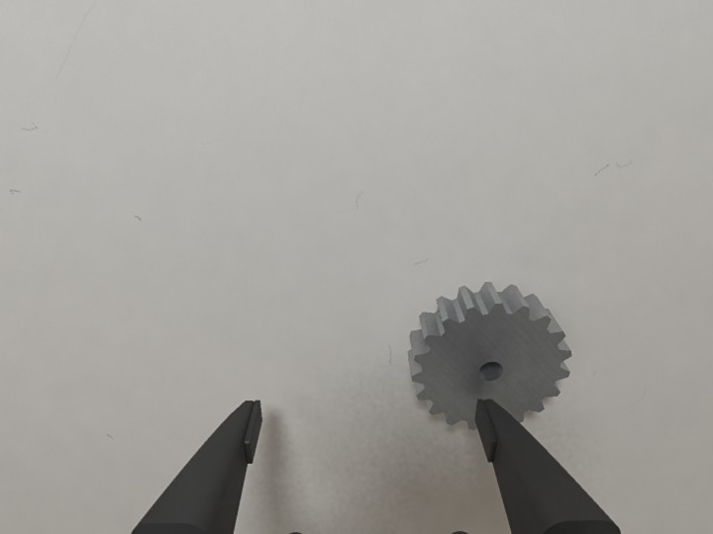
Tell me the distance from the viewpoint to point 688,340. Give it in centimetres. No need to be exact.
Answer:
approx. 17 cm
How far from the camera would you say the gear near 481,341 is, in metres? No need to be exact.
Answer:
approx. 0.16 m
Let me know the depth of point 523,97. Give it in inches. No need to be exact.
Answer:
approx. 5 in
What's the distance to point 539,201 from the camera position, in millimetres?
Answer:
approx. 151 mm
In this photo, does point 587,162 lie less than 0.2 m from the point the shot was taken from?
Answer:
yes
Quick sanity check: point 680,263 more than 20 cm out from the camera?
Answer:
no
